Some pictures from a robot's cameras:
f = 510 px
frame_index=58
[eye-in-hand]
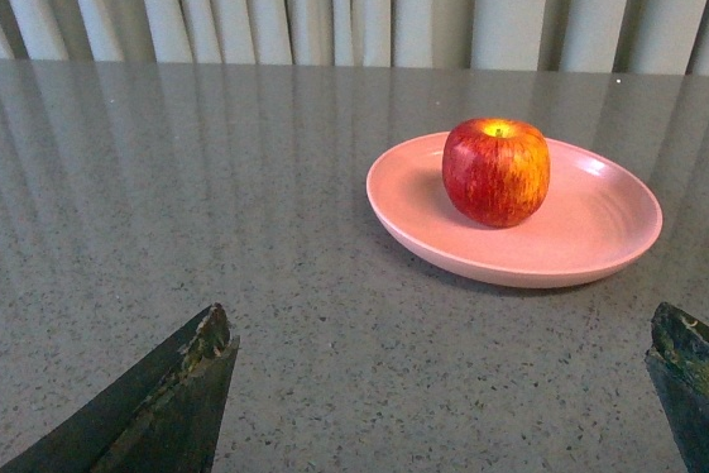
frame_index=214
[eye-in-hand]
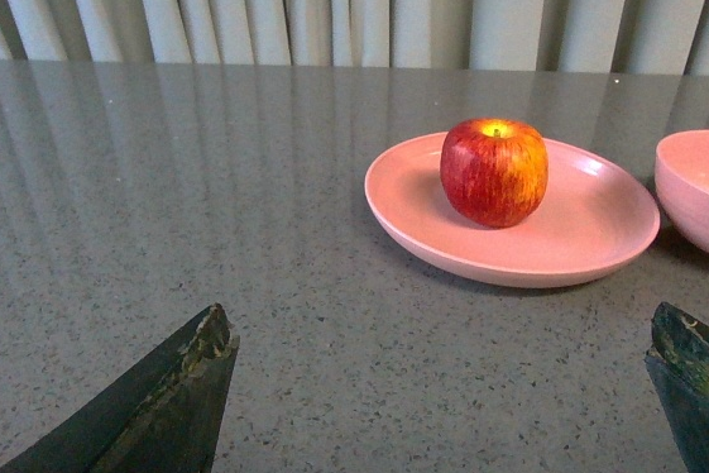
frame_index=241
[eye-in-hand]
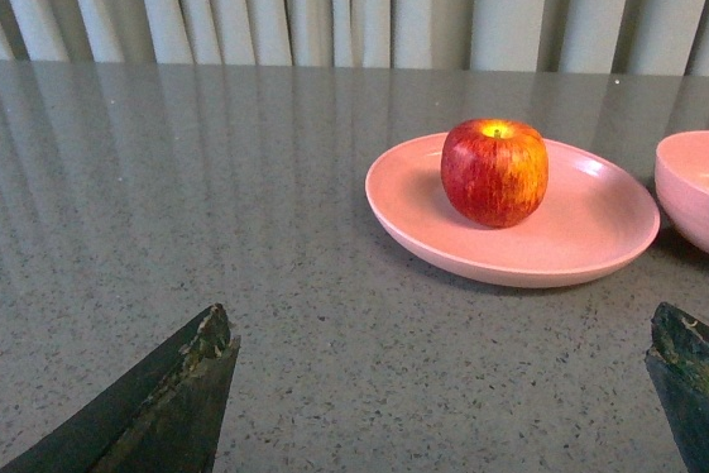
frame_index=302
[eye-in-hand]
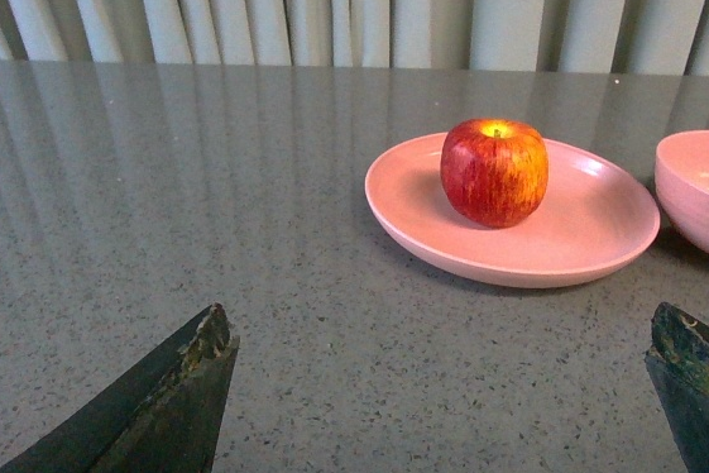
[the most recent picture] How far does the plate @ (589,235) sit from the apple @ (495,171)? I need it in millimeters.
82

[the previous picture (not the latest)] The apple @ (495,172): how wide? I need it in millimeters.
68

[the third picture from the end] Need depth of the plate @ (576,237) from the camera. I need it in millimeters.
333

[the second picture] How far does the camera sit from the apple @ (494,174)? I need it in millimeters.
309

